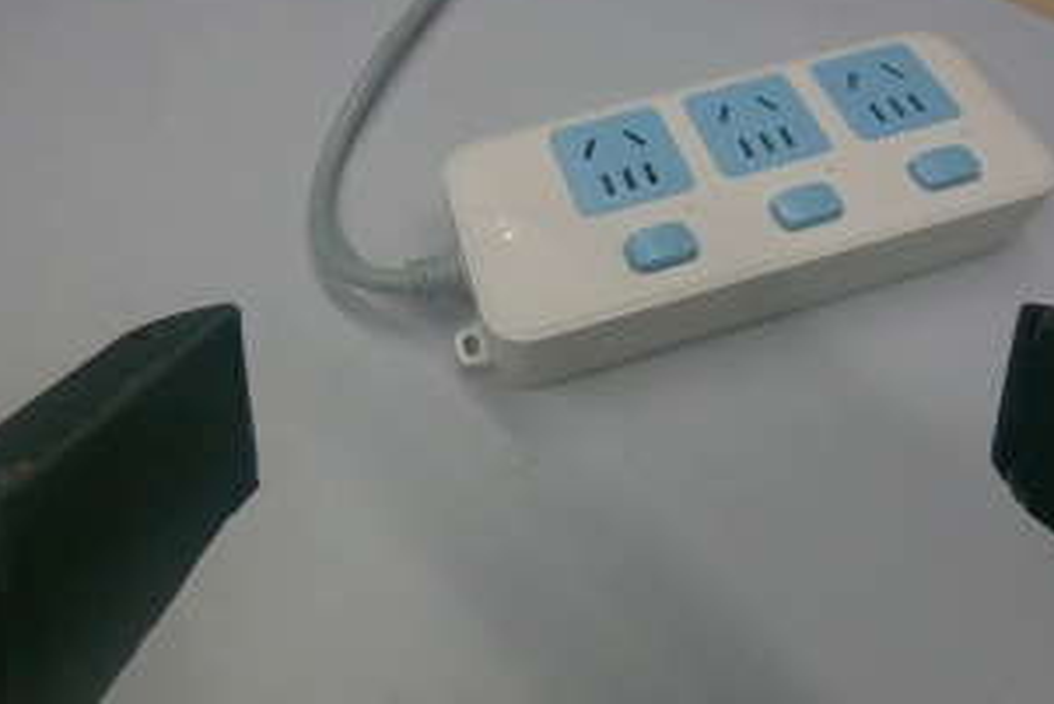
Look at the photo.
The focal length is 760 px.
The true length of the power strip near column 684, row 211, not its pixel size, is 167mm.
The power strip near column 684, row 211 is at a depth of 209mm.
